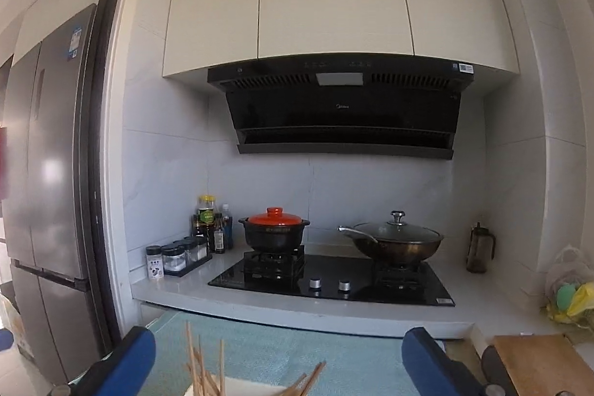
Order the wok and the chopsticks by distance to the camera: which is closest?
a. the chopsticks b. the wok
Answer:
a
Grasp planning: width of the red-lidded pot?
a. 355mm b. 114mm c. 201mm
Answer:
c
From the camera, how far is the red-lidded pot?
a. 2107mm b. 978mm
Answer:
b
